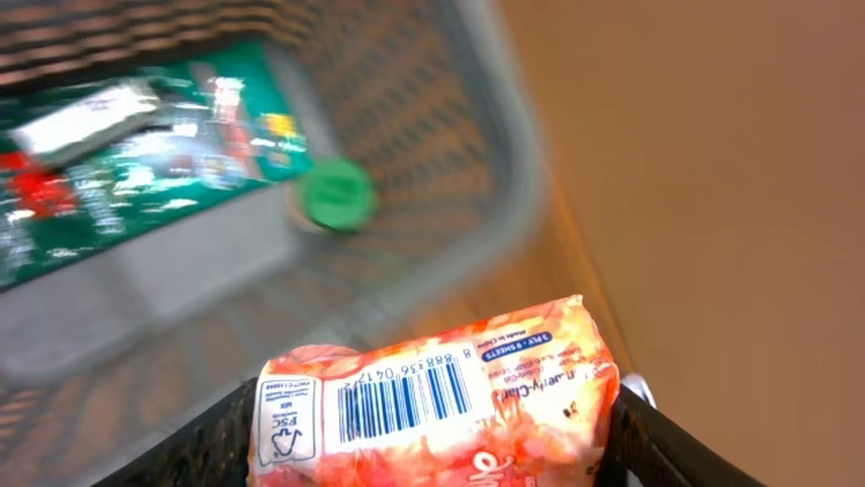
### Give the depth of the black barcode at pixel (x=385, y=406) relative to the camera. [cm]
8.2

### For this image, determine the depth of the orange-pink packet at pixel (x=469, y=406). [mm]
81

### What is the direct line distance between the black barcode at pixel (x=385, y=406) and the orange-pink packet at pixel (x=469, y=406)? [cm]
1.6

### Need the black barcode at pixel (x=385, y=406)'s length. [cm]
2.4

